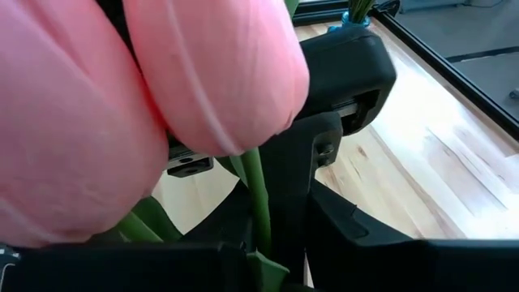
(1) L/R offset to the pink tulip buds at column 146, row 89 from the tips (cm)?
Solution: left by 3.9 centimeters
